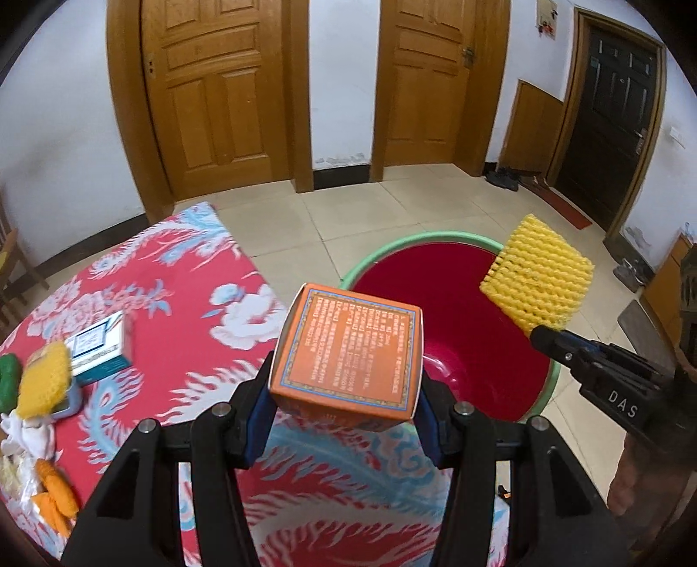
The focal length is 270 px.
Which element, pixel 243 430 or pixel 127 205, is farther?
pixel 127 205

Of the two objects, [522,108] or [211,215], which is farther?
[522,108]

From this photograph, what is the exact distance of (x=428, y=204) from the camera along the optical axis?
4.617 ft

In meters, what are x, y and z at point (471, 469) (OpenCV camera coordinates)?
(0.031, 0.044, 0.049)

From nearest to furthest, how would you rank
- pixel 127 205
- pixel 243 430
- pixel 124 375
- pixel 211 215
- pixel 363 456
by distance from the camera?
1. pixel 243 430
2. pixel 363 456
3. pixel 124 375
4. pixel 211 215
5. pixel 127 205

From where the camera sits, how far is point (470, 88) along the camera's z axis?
1.39 m

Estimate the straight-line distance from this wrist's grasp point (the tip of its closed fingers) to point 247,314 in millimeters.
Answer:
106

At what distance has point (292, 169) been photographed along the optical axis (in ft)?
4.62

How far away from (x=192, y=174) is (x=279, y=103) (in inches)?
26.39

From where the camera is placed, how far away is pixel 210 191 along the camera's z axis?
145.4 cm

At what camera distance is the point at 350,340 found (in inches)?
3.51

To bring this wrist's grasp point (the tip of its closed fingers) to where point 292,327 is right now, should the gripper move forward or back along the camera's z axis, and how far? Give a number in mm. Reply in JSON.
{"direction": "back", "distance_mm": 41}

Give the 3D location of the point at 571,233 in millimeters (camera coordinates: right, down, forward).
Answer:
(1590, -383, 1358)

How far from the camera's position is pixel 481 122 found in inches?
57.65

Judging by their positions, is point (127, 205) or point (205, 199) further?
point (205, 199)

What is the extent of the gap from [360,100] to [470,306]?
1285mm

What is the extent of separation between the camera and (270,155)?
1.42m

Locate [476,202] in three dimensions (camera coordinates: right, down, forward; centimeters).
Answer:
(82.0, -54.0, 147.6)

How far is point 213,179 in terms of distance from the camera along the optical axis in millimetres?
1411

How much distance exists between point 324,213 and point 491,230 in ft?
2.96

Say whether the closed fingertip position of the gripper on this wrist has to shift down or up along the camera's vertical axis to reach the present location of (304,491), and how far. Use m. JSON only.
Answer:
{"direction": "down", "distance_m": 0.079}

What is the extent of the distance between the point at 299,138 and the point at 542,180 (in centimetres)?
208.2

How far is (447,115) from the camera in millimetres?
1565

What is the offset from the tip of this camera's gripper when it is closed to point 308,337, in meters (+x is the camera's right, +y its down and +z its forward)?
(-0.012, -0.018, -0.042)

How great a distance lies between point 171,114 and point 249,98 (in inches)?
18.24

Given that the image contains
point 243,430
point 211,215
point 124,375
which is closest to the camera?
point 243,430
